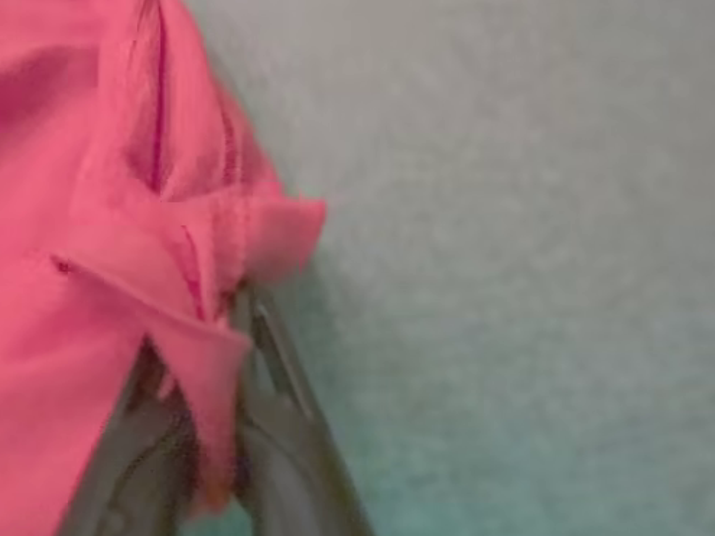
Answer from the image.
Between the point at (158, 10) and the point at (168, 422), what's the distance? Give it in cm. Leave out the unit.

16.1

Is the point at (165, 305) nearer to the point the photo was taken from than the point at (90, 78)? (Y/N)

Y

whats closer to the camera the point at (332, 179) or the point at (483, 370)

point at (483, 370)

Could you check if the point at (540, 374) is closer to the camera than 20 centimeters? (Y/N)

Y

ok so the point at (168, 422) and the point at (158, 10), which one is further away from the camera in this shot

point at (158, 10)

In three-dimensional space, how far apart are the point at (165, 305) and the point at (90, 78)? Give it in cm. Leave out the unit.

12.8

